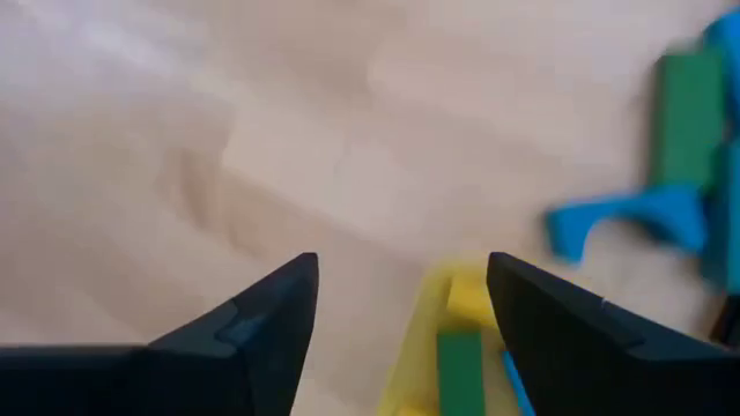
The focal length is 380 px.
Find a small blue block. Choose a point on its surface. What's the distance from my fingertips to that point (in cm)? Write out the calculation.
Where the fingertips would meet: at (404, 268), depth ≈ 10.9 cm
Small blue block: at (720, 260), depth ≈ 17.3 cm
Forward = object depth - fingertip depth = 17.3 - 10.9 = 6.4 cm
Right of the fingertips ≈ 15.4 cm
Down from the fingertips ≈ 0.8 cm
Total distance = √(forward² + right² + down²) = √(6.4² + 15.4² + 0.8²) = 16.7 cm
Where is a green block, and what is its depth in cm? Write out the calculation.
Pixel: (458, 344)
Edge pixels: (439, 375), (482, 373)
Span in the image = √((482 - 439)² + (375 - 373)²) = 43 px
True span ≈ 2.3 cm
Depth = focal length · true span / span in the image = 380 · 2.3 / 43 = 20.3 cm
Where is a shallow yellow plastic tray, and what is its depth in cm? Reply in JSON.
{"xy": [409, 398], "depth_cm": 22.6}
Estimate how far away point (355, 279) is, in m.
0.24
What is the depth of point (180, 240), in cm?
28.0
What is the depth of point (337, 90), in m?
0.25
